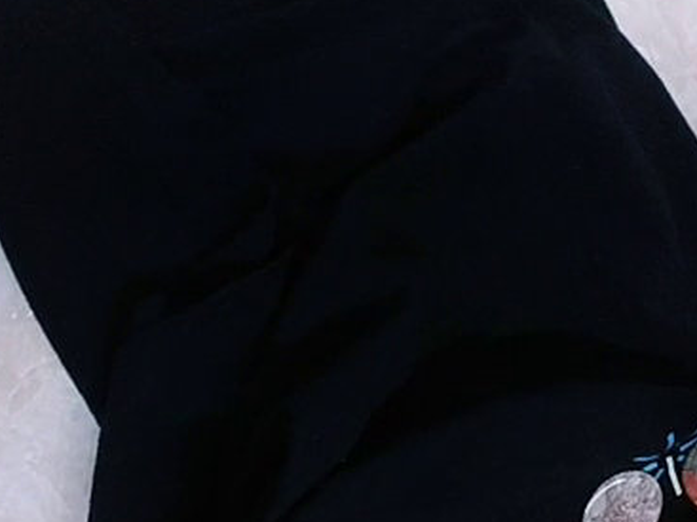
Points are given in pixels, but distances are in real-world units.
1. How much distance lies between the spot at pixel <120, 447> and the spot at pixel <31, 340>, point to point?
0.055 meters
2. Which is the more distant of the spot at pixel <120, 447> and the spot at pixel <618, 412>?
the spot at pixel <618, 412>
3. The spot at pixel <644, 10> nearer to the lens than the spot at pixel <384, 249>?
no
4. For this image, determine the depth of the spot at pixel <31, 340>.
0.245 meters
5. From where the camera sits, does the spot at pixel <147, 228> lie nearer than the spot at pixel <610, 103>?
yes
